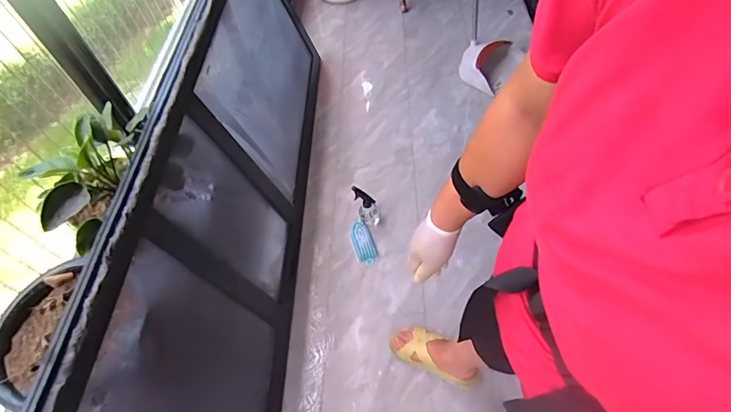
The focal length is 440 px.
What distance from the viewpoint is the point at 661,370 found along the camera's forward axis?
222 mm

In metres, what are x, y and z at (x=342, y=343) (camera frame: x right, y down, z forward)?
(-0.064, 0.391, 1.238)

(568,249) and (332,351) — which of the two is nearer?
(568,249)

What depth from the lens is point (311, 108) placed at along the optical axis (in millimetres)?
1750

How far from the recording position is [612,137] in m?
0.23

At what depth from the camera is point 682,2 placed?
0.630ft

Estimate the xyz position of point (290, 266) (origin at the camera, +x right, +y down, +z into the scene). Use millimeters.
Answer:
(-238, 190, 1377)

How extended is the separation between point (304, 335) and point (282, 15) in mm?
1192

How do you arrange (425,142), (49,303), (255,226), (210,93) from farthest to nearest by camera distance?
(425,142) → (255,226) → (210,93) → (49,303)

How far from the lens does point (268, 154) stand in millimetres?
1427

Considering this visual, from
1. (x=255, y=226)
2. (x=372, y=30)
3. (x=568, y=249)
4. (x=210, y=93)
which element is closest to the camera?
(x=568, y=249)

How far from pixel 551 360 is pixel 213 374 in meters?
0.86

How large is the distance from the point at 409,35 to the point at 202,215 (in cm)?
132.2

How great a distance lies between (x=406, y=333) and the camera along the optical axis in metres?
1.20

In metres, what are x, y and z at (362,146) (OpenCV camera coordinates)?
(-0.010, -0.226, 1.655)

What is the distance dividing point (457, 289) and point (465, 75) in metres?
0.88

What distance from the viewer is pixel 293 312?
128.1 cm

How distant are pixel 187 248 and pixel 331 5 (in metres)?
1.63

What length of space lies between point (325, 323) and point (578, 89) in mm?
1130

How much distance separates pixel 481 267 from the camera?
4.183ft

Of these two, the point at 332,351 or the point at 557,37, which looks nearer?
the point at 557,37

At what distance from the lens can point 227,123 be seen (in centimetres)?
124.0

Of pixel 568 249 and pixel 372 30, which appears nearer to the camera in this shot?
pixel 568 249
